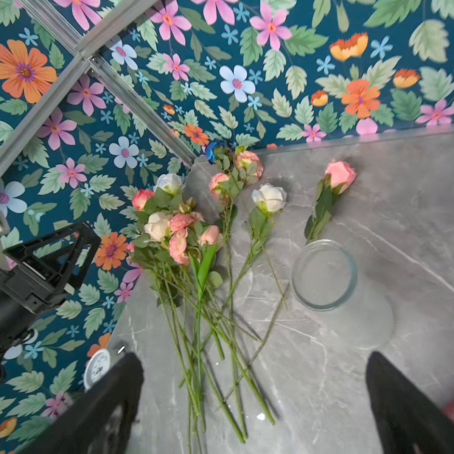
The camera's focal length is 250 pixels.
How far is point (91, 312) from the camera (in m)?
0.722
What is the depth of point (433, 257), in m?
0.380
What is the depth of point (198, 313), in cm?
52.0
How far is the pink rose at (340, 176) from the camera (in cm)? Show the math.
True size ≈ 5.5 cm
Edge pixels: (328, 164), (349, 185)
Size in the image = √((349 - 328)² + (185 - 164)²) = 30 px
Distance = focal length × true size / size in the image = 250 × 5.5 / 30 = 45.8 cm
